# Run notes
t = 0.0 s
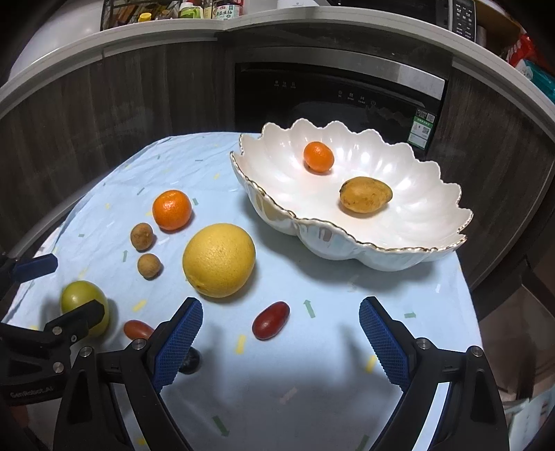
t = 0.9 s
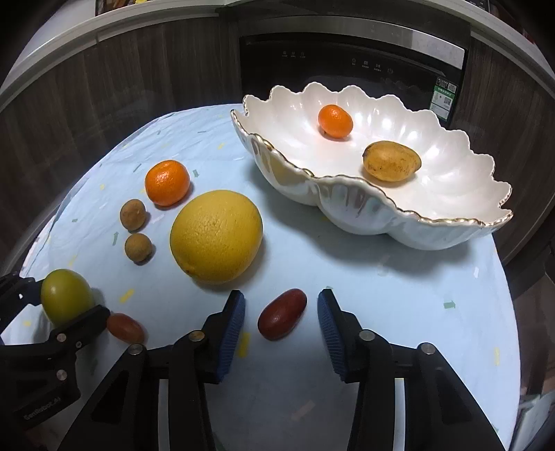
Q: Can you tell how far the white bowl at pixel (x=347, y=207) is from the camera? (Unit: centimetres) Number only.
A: 10
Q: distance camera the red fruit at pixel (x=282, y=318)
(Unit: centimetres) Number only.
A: 11
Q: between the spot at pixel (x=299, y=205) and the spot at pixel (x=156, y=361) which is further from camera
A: spot at pixel (x=299, y=205)
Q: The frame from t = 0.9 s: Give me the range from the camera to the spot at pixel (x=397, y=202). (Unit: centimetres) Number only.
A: 17
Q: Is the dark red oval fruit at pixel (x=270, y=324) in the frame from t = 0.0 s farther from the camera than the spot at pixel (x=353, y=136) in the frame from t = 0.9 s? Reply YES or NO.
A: NO
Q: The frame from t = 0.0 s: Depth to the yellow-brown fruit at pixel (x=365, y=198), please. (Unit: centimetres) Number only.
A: 21
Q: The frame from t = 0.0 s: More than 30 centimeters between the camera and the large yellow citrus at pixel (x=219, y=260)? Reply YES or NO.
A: NO
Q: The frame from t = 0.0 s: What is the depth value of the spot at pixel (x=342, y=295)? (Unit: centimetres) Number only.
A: 17
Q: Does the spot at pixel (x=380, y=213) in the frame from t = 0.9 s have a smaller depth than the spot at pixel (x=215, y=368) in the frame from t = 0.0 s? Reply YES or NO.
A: YES
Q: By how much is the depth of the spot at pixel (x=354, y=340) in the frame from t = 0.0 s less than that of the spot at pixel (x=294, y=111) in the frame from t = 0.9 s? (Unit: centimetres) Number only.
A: 10
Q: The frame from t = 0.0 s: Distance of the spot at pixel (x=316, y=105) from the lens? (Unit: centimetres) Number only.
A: 46
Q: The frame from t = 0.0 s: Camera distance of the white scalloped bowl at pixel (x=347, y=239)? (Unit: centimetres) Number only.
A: 13
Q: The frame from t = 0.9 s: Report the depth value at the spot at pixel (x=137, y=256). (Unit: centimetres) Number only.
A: 13
